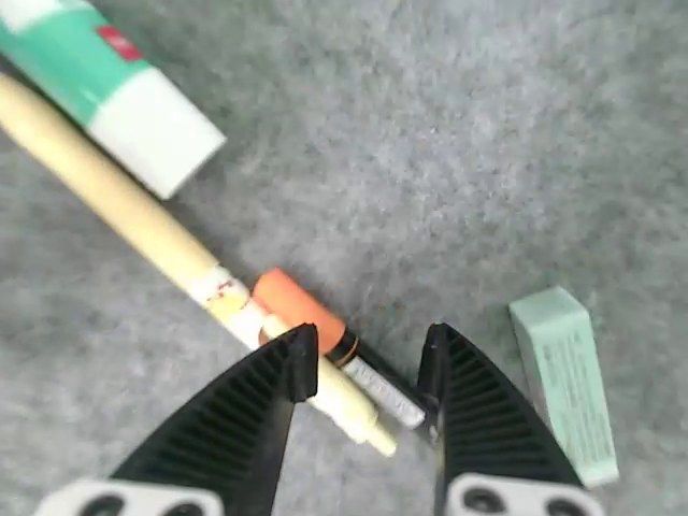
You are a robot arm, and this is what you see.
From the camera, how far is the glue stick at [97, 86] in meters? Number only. 0.105
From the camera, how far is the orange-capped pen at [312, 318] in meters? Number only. 0.133
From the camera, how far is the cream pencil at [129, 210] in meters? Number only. 0.122
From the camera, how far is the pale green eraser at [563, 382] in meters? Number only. 0.138
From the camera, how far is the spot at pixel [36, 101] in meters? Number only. 0.113
